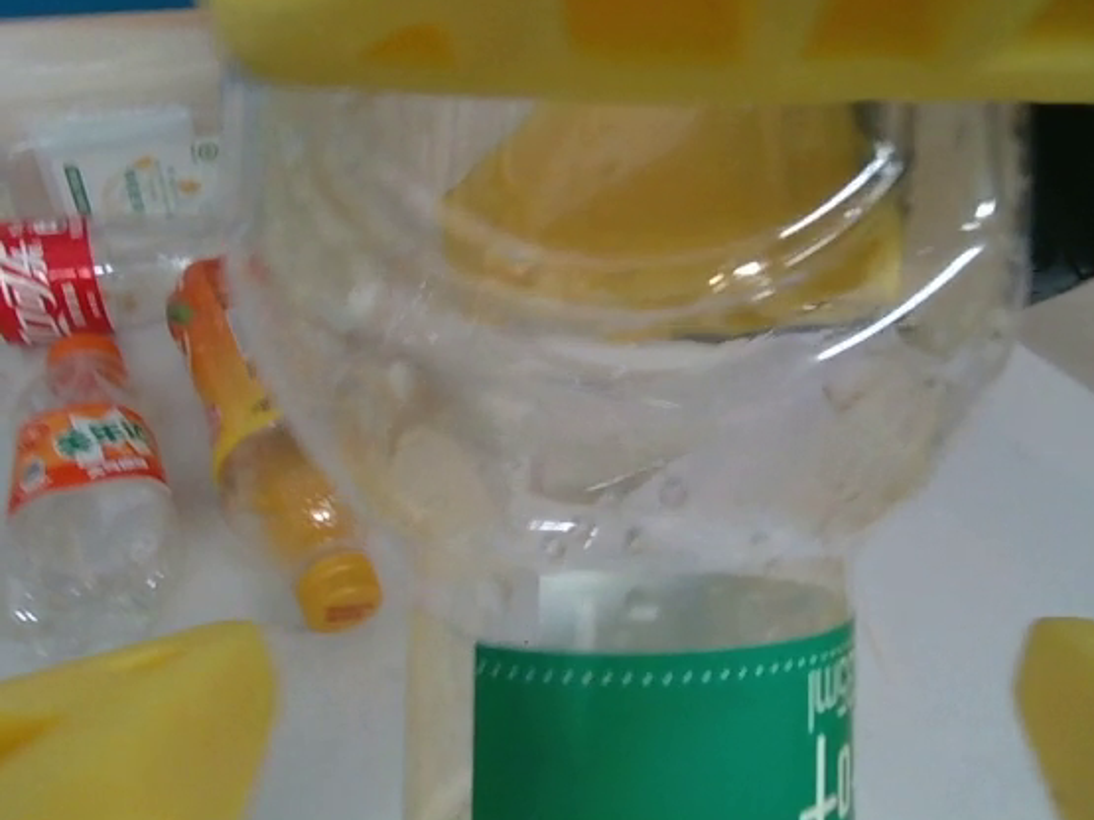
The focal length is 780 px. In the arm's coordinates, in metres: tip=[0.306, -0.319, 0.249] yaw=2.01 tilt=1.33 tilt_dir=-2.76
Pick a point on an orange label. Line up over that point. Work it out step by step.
Orange label: pixel (89, 462)
Spot straight below the gripper: (645, 659)
Offset right in the picture: about -0.183 m
Offset up in the picture: about 0.157 m
Picture right, in the arm's axes = (cos(yaw), sin(yaw)) = (cos(2.01), sin(2.01)) = (-0.425, 0.905)
Picture up, in the arm's axes = (-sin(yaw), cos(yaw)) = (-0.905, -0.425)
Move = offset right * picture right + offset up * picture up = -0.183 * (-0.425, 0.905) + 0.157 * (-0.905, -0.425) = (-0.064, -0.232) m
Goal = tip + move = (0.306, -0.319) + (-0.064, -0.232) = (0.242, -0.551) m
Length of the move = sqrt((-0.064)^2 + (-0.232)^2) = 0.241 m
Lined up to begin with (within 0.02 m)? 0.241 >= 0.02, so no
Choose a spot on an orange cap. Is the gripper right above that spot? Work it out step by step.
Orange cap: pixel (340, 592)
Spot straight below the gripper: (645, 659)
Offset right in the picture: about -0.080 m
Offset up in the picture: about 0.124 m
Picture right, in the arm's axes = (cos(yaw), sin(yaw)) = (cos(2.01), sin(2.01)) = (-0.425, 0.905)
Picture up, in the arm's axes = (-sin(yaw), cos(yaw)) = (-0.905, -0.425)
Move = offset right * picture right + offset up * picture up = -0.080 * (-0.425, 0.905) + 0.124 * (-0.905, -0.425) = (-0.078, -0.125) m
Goal = tip + move = (0.306, -0.319) + (-0.078, -0.125) = (0.228, -0.444) m
Length of the move = sqrt((-0.078)^2 + (-0.125)^2) = 0.147 m
Lined up (within 0.02 m)? 0.147 >= 0.02, so no
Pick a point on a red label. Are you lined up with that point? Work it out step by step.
Red label: pixel (48, 280)
Spot straight below the gripper: (645, 659)
Offset right in the picture: about -0.257 m
Offset up in the picture: about 0.266 m
Picture right, in the arm's axes = (cos(yaw), sin(yaw)) = (cos(2.01), sin(2.01)) = (-0.425, 0.905)
Picture up, in the arm's axes = (-sin(yaw), cos(yaw)) = (-0.905, -0.425)
Move = offset right * picture right + offset up * picture up = -0.257 * (-0.425, 0.905) + 0.266 * (-0.905, -0.425) = (-0.132, -0.346) m
Goal = tip + move = (0.306, -0.319) + (-0.132, -0.346) = (0.174, -0.665) m
Length of the move = sqrt((-0.132)^2 + (-0.346)^2) = 0.370 m
Lined up (within 0.02 m)? 0.370 >= 0.02, so no
